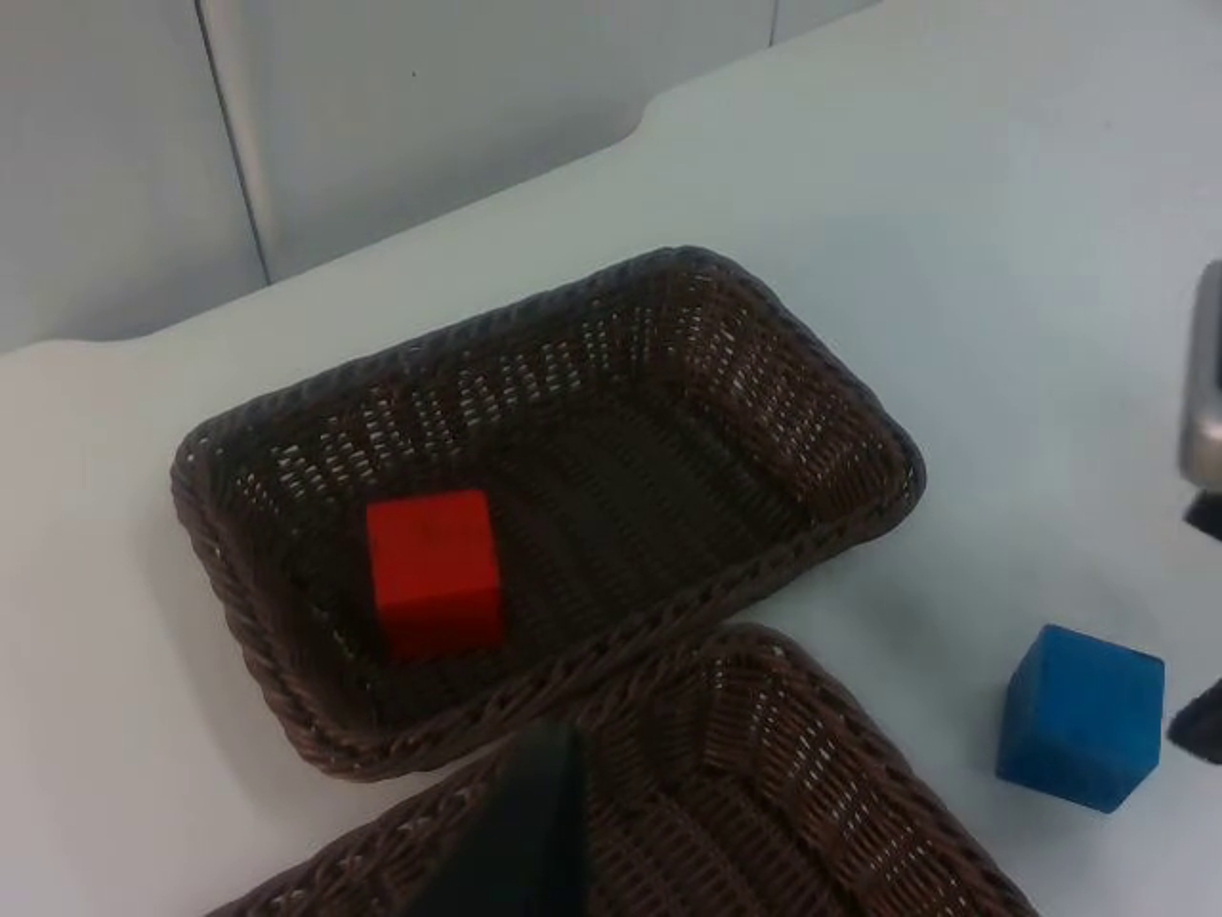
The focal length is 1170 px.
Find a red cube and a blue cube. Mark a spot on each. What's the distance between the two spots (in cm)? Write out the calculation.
Red cube: at (430, 543), depth ≈ 47.6 cm
Blue cube: at (1083, 702), depth ≈ 46.5 cm
Offset in the image plane ≈ 26.7 cm
Depth offset = 47.6 - 46.5 = 1.1 cm
Total distance = √(offset in the image plane² + depth offset²) = √(26.7² + 1.1²) = 26.7 cm
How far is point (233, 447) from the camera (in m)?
0.507
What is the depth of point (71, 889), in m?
0.450
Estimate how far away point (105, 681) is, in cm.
50.5
